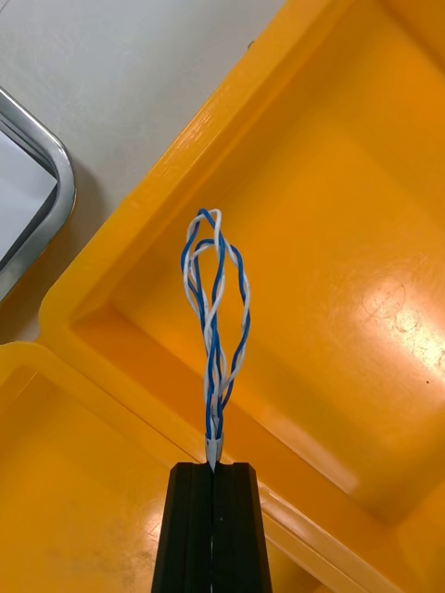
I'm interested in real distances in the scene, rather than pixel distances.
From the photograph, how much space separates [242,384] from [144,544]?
0.162m

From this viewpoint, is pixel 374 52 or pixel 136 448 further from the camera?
pixel 136 448

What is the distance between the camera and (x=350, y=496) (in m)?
0.298

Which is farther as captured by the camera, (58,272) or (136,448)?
(136,448)

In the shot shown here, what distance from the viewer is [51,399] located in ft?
0.903

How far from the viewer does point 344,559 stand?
231 millimetres

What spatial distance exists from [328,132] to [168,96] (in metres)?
0.109

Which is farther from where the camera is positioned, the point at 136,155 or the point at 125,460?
the point at 125,460

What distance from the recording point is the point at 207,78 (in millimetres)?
238

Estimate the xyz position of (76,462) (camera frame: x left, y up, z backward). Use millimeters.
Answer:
(109, -131, -285)

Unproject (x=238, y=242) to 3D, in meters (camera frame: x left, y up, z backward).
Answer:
(-0.017, 0.038, -0.257)

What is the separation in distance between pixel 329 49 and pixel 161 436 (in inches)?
10.44

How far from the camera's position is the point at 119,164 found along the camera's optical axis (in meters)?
0.246

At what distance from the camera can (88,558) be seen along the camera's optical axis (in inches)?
11.88

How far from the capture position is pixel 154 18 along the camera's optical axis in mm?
230

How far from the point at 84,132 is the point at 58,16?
71mm

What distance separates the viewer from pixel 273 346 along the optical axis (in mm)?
271

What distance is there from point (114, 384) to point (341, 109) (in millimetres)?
227

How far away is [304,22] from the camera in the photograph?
173mm

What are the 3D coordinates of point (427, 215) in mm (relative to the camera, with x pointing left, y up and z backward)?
(-150, 57, -256)

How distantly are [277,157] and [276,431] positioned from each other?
0.203m
